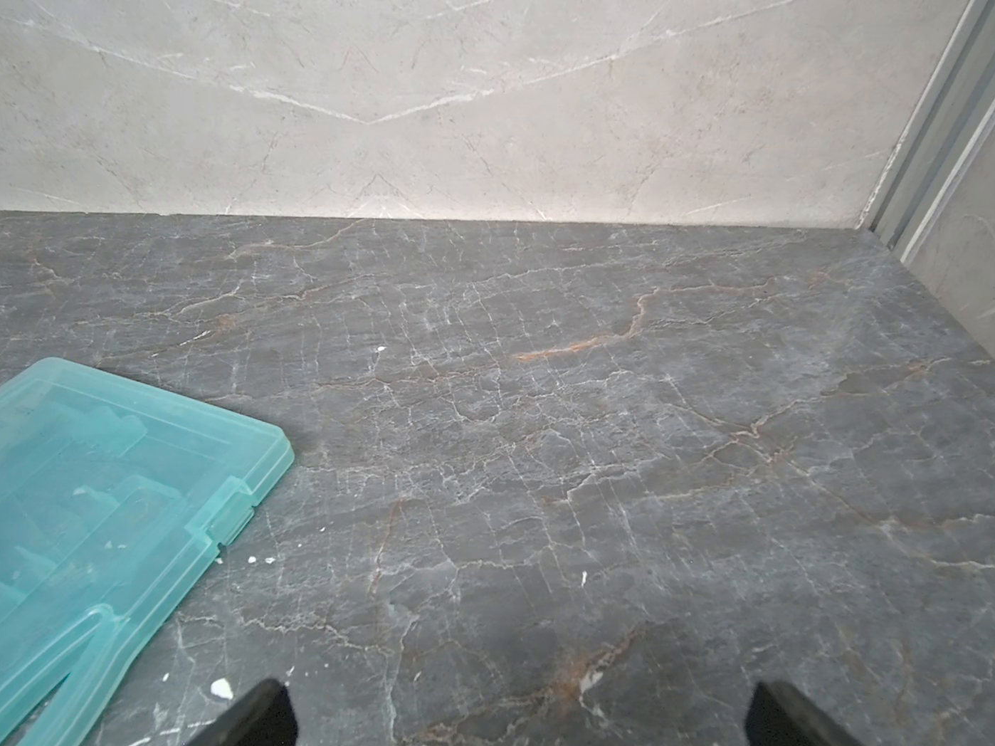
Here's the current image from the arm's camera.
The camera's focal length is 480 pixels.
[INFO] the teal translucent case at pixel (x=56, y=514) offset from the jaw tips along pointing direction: 11 cm
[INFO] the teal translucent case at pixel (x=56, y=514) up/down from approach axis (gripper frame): 4 cm down
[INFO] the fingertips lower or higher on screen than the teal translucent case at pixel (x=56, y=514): lower
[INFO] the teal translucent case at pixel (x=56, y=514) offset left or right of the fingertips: 21 cm left
